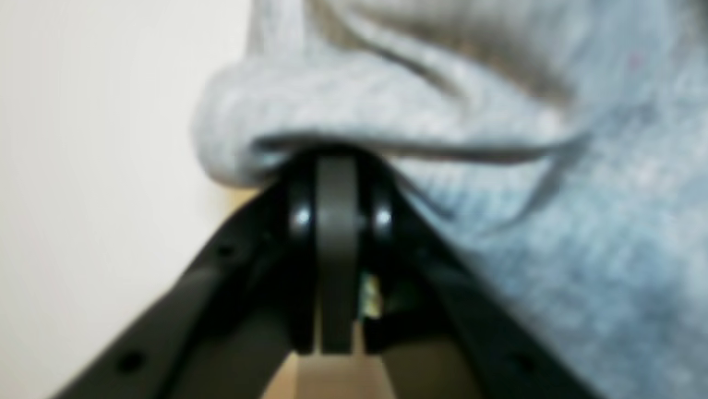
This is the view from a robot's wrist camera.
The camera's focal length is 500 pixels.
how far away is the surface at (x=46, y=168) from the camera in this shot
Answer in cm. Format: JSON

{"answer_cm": 16}

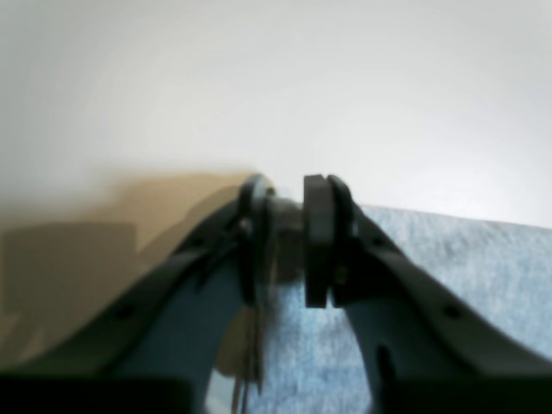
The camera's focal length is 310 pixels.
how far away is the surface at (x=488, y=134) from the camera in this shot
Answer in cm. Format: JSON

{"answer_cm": 14}

